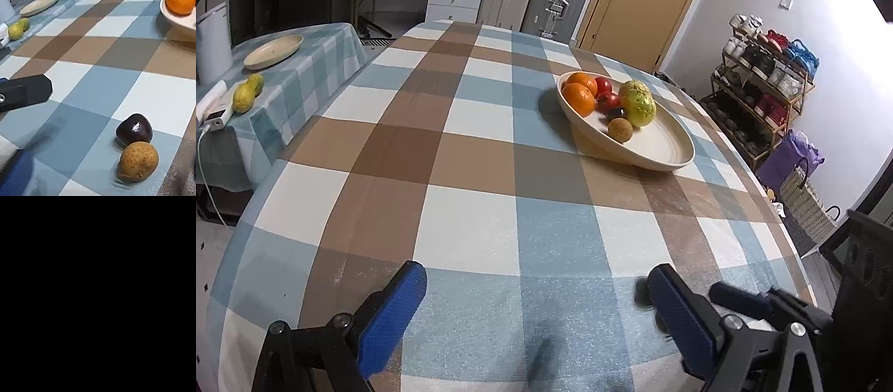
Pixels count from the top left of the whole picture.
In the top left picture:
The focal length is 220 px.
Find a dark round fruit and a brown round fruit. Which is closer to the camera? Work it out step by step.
Dark round fruit: pixel (134, 129), depth ≈ 15.4 cm
Brown round fruit: pixel (138, 162), depth ≈ 13.2 cm
Compare the depths: 13.2 < 15.4
Answer: brown round fruit
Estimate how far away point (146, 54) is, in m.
0.252
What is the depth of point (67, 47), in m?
0.325
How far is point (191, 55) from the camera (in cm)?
22.6
